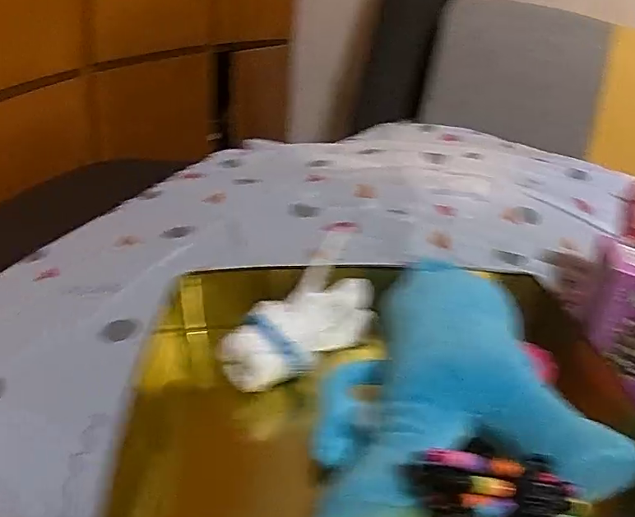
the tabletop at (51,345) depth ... 0.369 metres
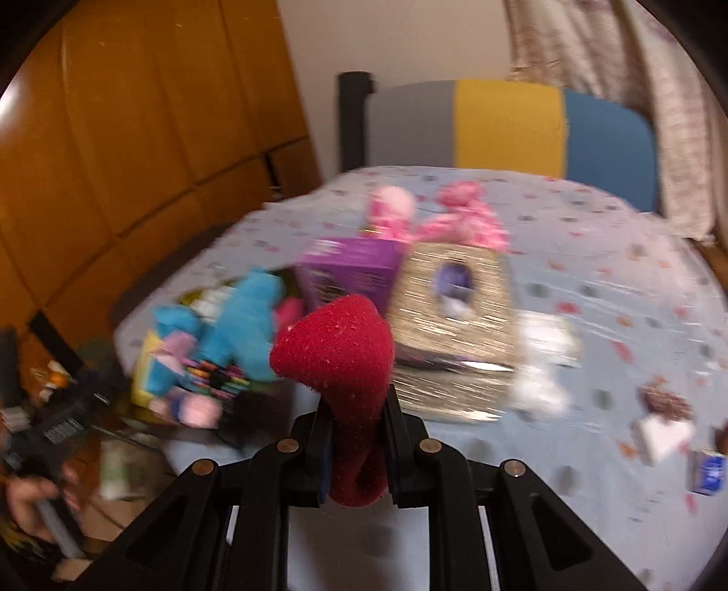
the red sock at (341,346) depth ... 0.098 metres
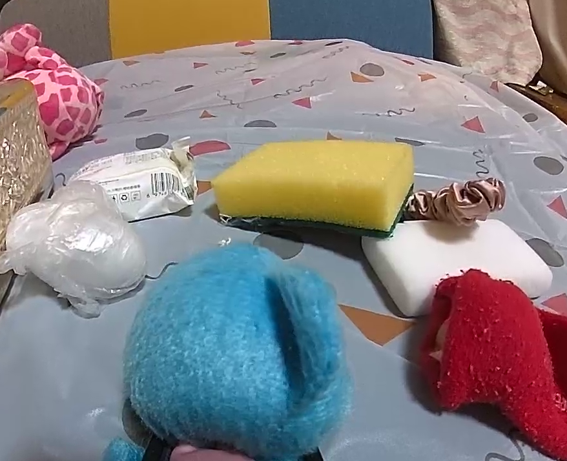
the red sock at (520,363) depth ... 0.112 metres
